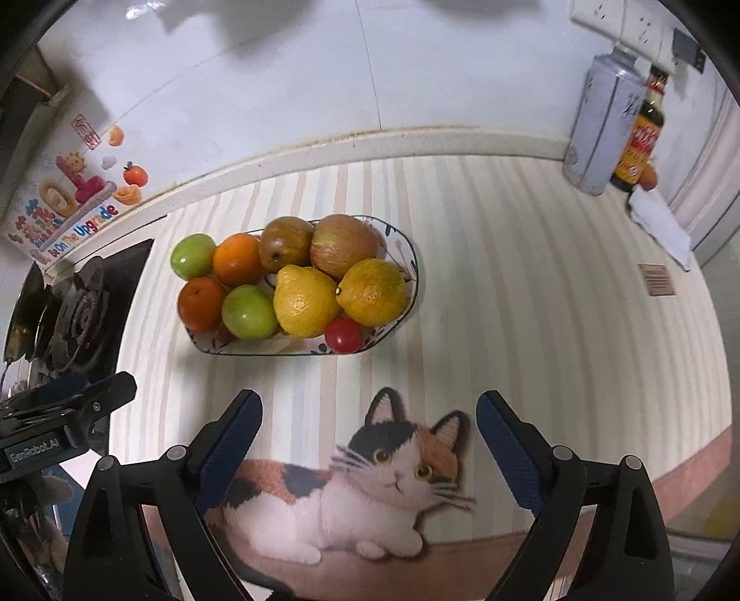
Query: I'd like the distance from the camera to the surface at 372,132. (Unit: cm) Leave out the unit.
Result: 35.2
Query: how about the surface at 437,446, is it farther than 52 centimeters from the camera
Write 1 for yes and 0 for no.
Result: 0
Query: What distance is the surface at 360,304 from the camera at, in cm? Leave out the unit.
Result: 22.7
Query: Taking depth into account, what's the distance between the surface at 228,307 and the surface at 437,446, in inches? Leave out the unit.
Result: 9.1
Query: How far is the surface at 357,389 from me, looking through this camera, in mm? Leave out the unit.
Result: 260
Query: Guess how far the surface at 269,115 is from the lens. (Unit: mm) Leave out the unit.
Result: 314
